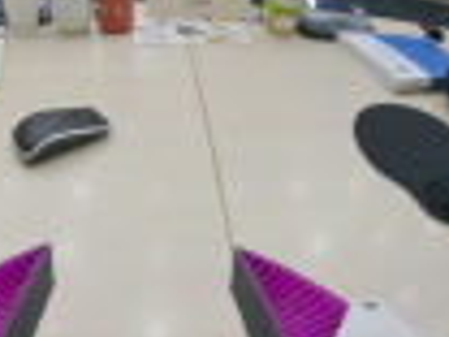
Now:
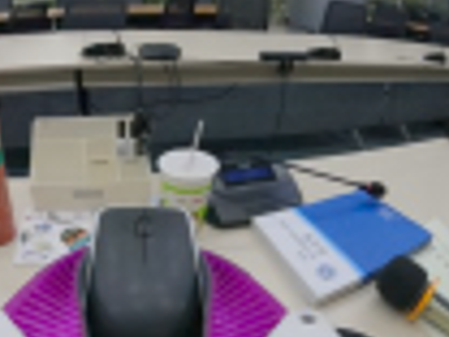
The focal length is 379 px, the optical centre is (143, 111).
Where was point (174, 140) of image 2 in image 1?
hidden
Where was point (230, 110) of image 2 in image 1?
hidden
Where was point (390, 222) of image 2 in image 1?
out of view
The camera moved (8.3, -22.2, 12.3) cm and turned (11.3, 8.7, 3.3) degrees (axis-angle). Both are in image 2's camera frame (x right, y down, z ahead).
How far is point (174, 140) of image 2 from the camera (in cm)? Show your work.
Match in image 1: hidden, so can't triangulate
Depth by eye ≈ 228.1 cm
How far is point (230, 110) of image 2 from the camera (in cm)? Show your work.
Match in image 1: hidden, so can't triangulate
Depth by eye ≈ 229.9 cm
